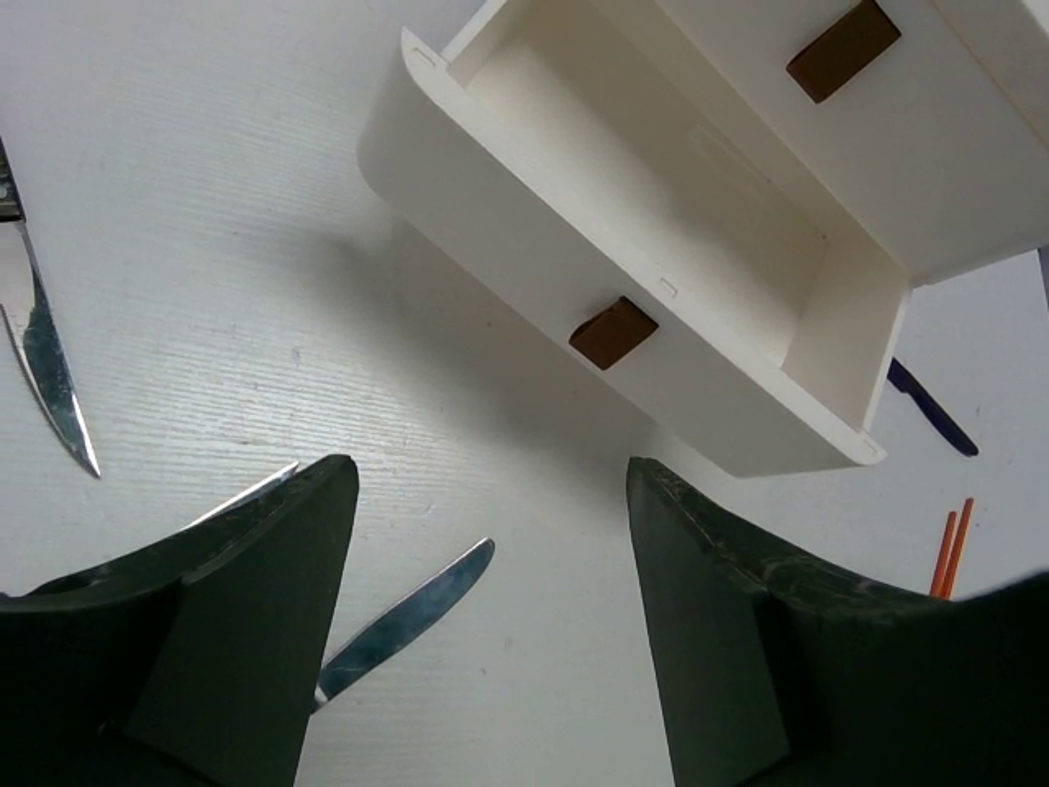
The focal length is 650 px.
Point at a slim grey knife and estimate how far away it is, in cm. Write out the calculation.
Location: (395, 630)
Edge pixels: (390, 608), (413, 639)
Apparent span = √((413 - 390)² + (639 - 608)²) = 39 px
Actual span ≈ 2.0 cm
Distance = focal length · actual span / apparent span = 650 · 2.0 / 39 = 33.3 cm
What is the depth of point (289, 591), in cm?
10.8
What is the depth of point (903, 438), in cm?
54.1
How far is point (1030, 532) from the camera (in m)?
0.594
